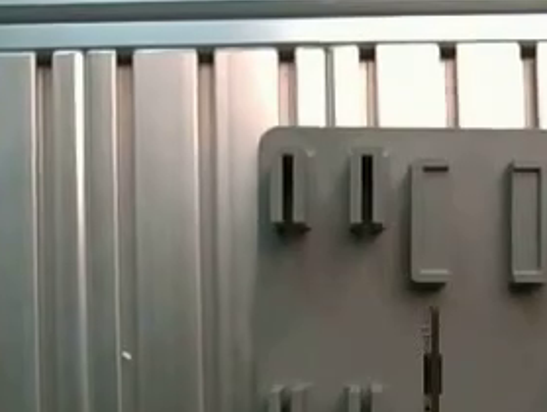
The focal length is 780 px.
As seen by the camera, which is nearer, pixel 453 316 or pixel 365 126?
pixel 453 316

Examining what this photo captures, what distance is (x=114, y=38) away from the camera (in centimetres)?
40.6

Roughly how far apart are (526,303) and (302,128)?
0.444 ft

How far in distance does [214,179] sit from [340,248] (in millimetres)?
70

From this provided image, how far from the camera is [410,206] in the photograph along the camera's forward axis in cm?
36.8

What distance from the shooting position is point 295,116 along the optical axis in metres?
0.39

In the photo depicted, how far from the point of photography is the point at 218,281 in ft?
1.25

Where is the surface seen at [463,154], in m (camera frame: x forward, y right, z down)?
(0.370, 0.091, -0.025)

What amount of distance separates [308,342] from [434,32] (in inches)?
6.41

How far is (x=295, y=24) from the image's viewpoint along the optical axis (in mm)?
396

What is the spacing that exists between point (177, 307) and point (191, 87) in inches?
4.21

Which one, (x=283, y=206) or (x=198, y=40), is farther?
(x=198, y=40)

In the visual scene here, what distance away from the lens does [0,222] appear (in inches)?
15.66

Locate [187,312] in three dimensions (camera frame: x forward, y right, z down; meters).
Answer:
(0.381, -0.041, 0.052)

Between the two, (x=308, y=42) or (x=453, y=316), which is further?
(x=308, y=42)

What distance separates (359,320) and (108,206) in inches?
5.26

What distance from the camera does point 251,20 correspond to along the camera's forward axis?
0.40 m

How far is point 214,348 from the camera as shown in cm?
37.7

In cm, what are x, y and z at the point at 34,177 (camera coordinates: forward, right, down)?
(40.0, -11.4, -1.2)

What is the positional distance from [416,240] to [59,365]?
18.2cm

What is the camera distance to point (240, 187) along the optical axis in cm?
38.7
